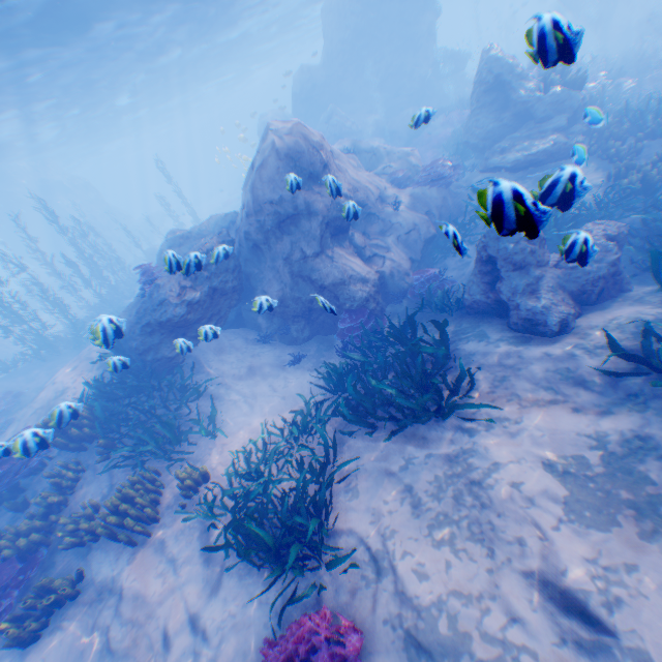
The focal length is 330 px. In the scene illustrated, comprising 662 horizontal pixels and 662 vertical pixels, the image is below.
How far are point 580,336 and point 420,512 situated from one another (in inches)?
178

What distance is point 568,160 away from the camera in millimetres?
11773

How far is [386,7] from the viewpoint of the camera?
24.9 metres

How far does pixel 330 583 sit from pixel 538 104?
1665cm

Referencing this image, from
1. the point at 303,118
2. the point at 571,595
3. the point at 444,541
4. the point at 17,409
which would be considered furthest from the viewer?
the point at 303,118

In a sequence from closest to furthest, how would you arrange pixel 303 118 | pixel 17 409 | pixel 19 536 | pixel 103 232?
pixel 19 536 → pixel 17 409 → pixel 303 118 → pixel 103 232

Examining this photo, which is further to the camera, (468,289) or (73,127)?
(73,127)

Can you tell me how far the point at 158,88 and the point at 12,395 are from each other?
3126 cm

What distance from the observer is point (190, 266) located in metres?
6.75

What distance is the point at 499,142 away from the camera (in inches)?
532

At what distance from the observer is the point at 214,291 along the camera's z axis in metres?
9.31

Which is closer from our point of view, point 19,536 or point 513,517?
point 513,517

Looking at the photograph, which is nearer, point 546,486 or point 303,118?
point 546,486

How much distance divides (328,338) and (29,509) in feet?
29.3

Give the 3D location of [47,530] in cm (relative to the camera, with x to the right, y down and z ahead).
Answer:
(-633, 444, 738)

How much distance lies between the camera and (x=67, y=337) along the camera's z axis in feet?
66.1

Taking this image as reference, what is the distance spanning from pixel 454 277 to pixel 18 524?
13285 millimetres

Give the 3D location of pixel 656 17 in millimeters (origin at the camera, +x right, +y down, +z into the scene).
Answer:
(22390, -21607, 22781)

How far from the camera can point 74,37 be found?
16.4 m

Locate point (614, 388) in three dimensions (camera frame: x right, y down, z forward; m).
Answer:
(4.46, 0.90, 5.20)

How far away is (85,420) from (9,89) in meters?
21.5

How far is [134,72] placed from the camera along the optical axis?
25062 millimetres

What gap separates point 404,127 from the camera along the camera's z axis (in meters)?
24.4
